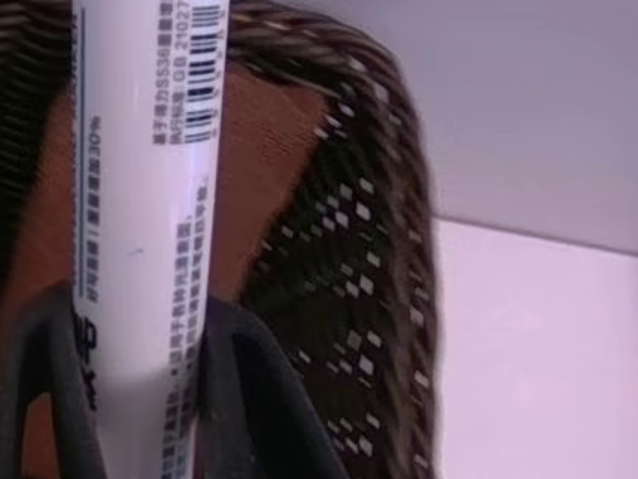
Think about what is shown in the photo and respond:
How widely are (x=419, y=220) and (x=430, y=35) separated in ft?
0.218

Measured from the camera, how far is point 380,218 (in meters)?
0.294

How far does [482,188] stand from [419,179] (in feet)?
0.397

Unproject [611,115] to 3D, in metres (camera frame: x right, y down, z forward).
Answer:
(0.095, -0.040, 0.369)

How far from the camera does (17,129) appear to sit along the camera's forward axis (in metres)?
0.311

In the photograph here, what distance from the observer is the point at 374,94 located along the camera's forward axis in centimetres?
30.3

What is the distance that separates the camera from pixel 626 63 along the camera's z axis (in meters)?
0.345

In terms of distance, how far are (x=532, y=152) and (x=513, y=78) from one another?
0.047 meters

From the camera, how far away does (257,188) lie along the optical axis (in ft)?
0.876

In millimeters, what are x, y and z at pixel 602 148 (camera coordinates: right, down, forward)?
(98, -31, 389)

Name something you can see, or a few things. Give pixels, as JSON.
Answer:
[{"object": "blue-capped marker", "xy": [148, 184]}]

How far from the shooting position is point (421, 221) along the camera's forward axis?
0.961 feet

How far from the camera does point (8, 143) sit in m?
0.316

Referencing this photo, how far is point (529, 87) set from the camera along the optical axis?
35.3cm
